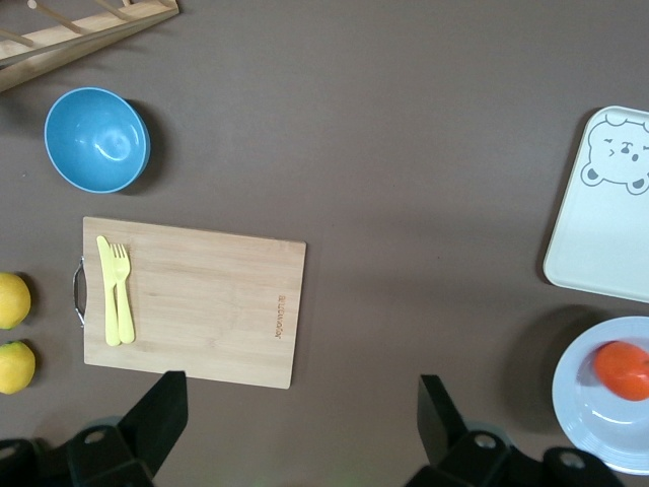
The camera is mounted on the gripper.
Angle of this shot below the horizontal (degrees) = 79
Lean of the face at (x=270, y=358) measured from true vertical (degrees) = 89
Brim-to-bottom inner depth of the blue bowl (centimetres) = 3.9
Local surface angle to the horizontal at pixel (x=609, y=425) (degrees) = 12
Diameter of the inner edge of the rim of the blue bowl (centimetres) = 12.5
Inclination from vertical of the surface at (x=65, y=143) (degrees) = 41
